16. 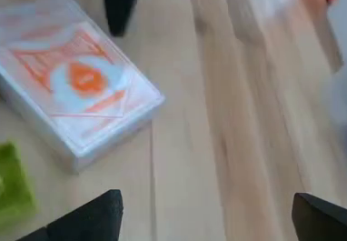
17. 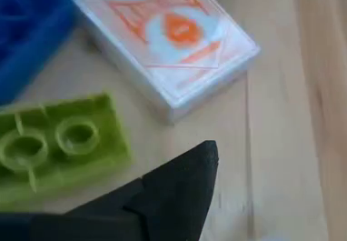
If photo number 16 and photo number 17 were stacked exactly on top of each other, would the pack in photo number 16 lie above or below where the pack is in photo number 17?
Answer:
below
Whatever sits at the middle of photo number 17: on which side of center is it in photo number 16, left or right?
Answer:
left
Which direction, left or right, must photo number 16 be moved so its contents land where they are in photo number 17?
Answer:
right
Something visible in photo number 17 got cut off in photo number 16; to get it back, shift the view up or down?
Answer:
down
